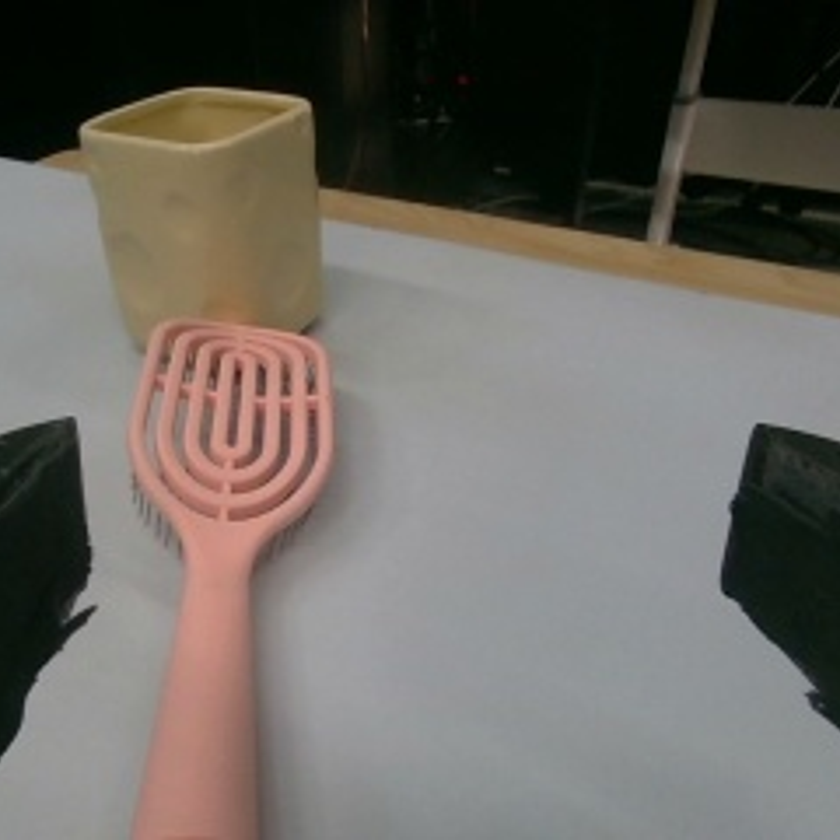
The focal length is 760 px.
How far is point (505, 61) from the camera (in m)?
1.77
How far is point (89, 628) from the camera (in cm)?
24.9
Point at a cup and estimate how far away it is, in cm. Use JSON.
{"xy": [204, 204], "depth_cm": 30.6}
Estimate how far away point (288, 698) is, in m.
0.22
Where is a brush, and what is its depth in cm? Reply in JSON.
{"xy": [229, 474], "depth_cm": 26.2}
